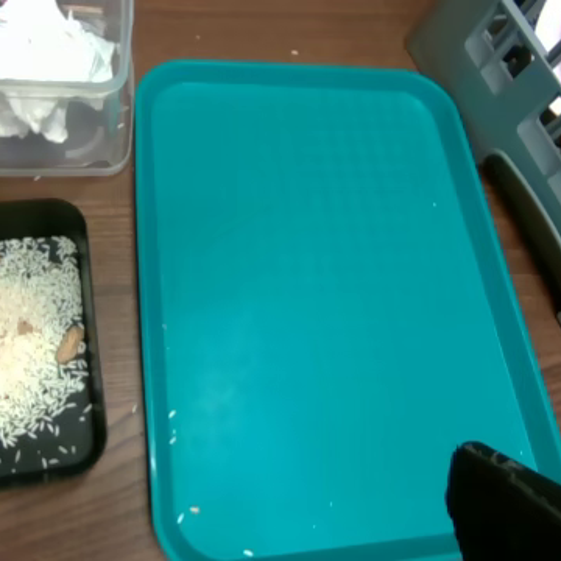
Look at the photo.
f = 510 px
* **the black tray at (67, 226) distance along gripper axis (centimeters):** 28
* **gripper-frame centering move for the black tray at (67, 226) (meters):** left: 0.10, down: 0.06
